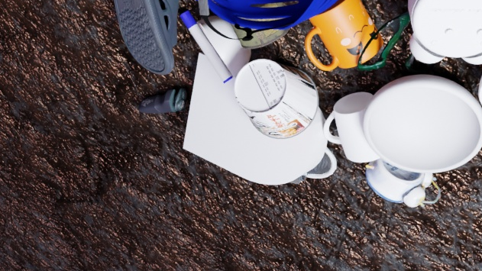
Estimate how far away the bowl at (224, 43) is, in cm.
117.0
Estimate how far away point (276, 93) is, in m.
1.050
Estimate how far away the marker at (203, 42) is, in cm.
122.5
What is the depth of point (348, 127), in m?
1.103
